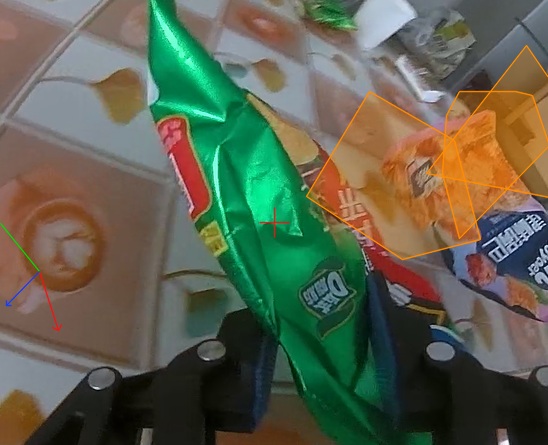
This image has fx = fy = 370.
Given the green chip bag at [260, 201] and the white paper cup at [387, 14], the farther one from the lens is the white paper cup.
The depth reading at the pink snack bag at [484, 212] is 9.9 inches.
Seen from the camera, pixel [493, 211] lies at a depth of 9.8 inches.
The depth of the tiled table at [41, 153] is 6.0 inches.
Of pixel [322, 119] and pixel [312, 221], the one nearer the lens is pixel [312, 221].
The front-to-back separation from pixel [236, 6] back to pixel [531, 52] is 39.5 inches.
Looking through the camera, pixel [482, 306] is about 11.1 inches away.
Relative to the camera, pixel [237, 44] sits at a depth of 11.6 inches.
